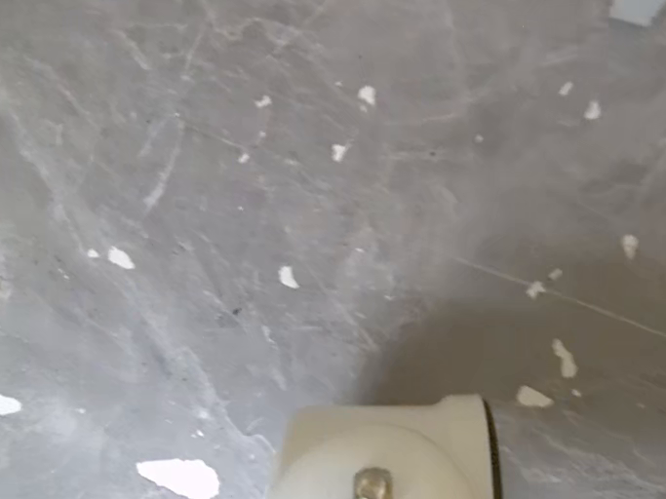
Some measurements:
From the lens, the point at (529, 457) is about 19 centimetres away.
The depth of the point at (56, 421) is 21 centimetres.
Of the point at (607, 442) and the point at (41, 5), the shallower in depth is the point at (607, 442).
